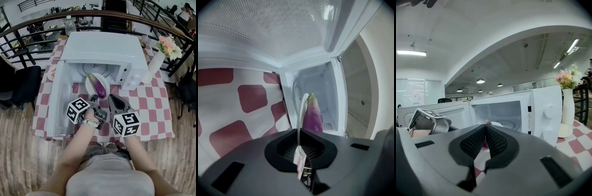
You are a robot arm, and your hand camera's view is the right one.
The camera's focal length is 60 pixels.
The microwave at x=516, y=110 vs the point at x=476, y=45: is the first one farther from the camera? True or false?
False

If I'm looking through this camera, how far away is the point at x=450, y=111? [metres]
0.231 m

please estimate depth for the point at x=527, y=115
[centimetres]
20.6 cm

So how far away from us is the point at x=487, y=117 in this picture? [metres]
0.520 m

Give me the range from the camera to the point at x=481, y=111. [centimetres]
46.2 cm

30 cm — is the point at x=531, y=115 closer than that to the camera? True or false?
True

